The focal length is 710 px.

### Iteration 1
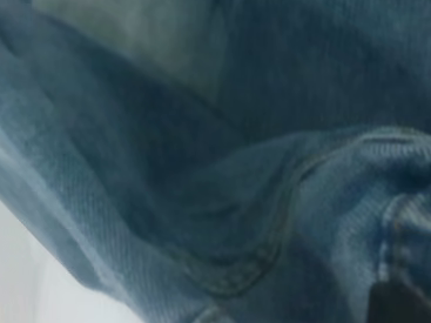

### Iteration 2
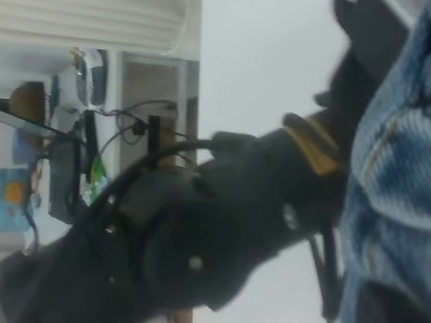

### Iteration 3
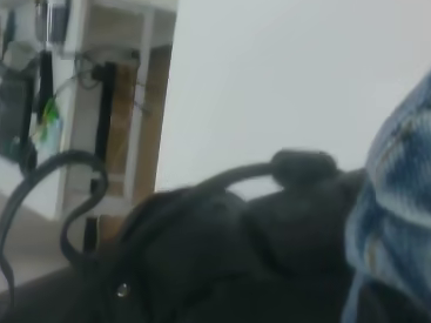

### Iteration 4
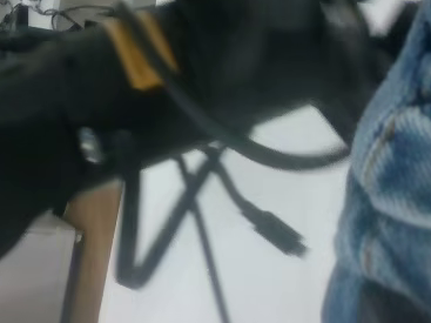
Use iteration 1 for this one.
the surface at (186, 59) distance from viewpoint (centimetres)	29.7
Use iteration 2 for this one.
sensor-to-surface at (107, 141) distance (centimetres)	175.4
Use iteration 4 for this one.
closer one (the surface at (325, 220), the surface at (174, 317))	surface at (325, 220)
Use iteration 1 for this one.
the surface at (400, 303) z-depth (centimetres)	12.0
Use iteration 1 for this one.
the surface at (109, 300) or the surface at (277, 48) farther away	surface at (109, 300)
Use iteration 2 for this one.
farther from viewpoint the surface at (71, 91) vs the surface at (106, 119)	surface at (71, 91)
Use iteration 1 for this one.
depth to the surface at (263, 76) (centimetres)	26.7
